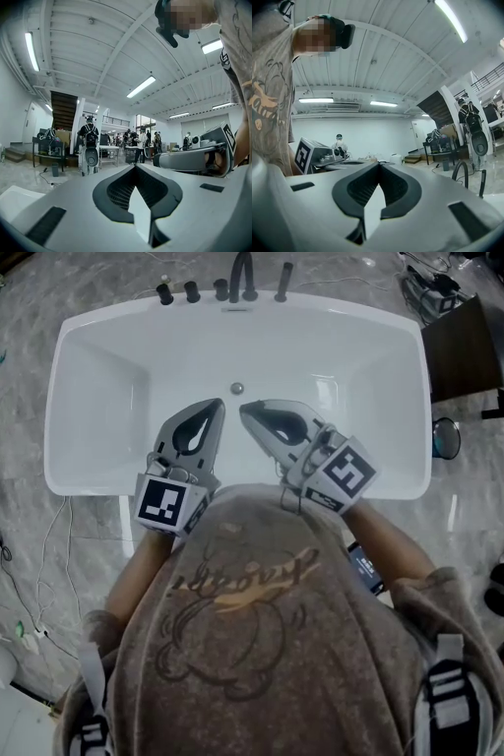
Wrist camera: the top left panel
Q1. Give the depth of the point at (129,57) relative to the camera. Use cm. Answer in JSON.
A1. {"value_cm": 138}

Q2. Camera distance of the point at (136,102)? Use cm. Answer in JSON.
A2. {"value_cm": 277}

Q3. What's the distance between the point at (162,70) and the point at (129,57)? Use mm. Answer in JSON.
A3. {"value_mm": 943}

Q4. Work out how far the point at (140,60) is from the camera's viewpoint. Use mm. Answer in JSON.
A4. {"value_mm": 1429}

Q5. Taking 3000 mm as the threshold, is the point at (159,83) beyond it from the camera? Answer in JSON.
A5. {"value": false}

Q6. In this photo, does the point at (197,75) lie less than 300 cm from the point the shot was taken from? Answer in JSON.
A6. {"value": true}

